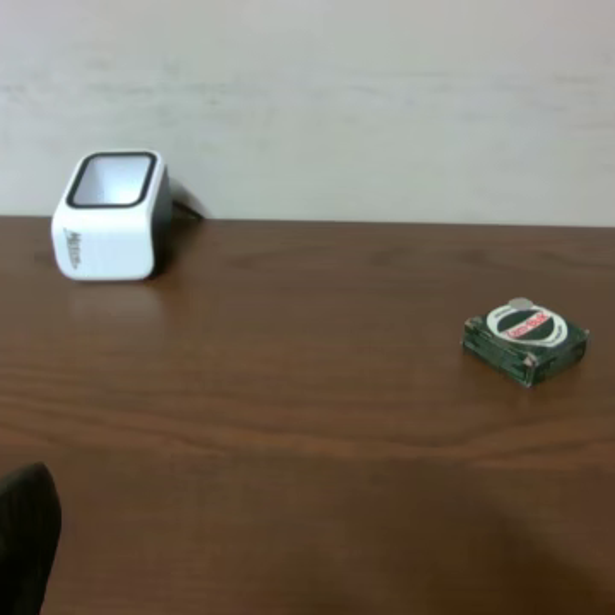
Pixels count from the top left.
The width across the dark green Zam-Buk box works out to 7.1 centimeters.
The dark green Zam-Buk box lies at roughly 38.4 centimeters from the camera.
